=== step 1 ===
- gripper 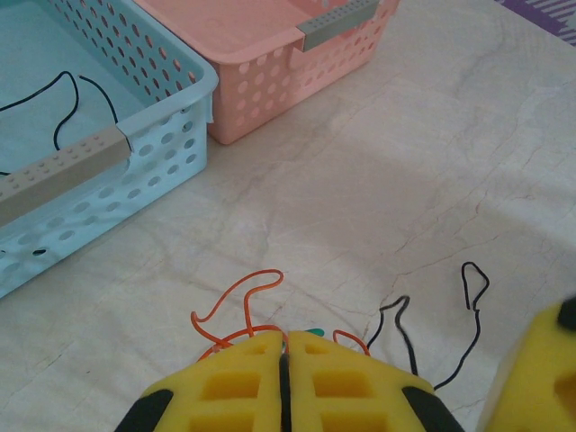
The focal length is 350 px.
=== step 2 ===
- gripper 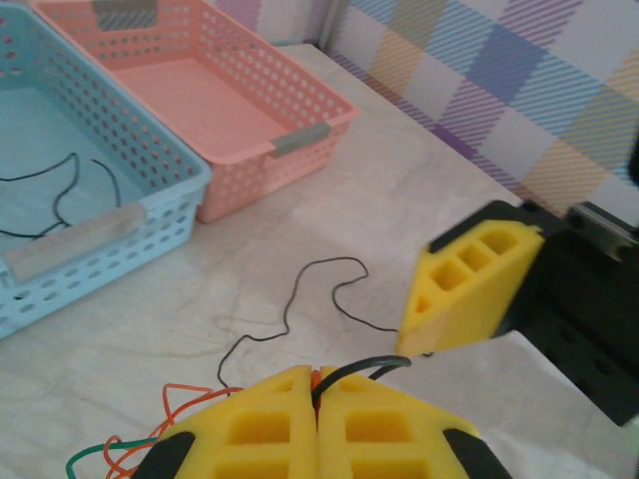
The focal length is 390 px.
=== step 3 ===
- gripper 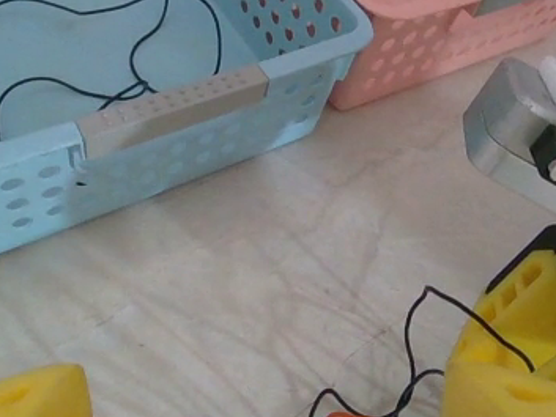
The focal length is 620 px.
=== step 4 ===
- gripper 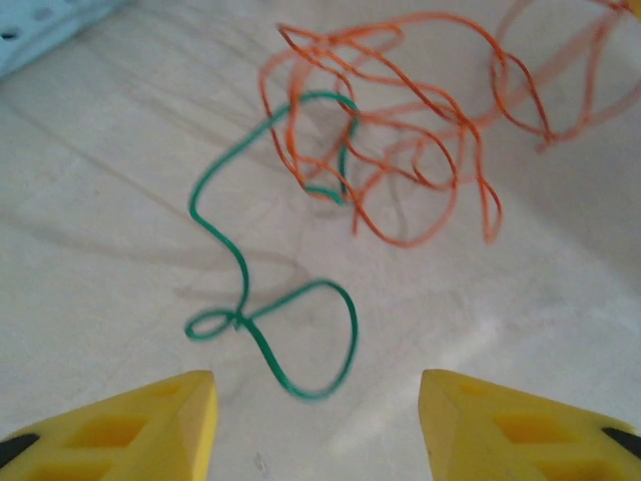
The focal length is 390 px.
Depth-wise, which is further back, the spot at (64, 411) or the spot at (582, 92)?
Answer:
spot at (582, 92)
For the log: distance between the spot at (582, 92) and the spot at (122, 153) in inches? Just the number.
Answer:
9.9
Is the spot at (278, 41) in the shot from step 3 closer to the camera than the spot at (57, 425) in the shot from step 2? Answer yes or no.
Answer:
no
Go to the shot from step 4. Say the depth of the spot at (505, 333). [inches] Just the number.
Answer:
8.2
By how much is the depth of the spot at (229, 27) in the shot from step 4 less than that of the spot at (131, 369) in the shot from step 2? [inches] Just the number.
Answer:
2.7
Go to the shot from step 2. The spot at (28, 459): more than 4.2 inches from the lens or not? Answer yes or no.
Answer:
yes
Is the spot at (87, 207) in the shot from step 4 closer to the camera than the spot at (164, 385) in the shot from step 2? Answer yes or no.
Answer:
yes
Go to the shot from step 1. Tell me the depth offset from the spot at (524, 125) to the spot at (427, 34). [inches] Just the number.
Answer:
2.5
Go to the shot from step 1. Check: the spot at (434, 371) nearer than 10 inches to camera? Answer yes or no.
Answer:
yes
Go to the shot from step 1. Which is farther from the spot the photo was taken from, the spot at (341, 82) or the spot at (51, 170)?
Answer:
spot at (341, 82)
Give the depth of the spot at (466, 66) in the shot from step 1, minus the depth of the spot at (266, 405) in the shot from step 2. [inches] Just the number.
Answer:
11.8
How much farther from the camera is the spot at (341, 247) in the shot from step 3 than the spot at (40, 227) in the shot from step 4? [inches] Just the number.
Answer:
5.2
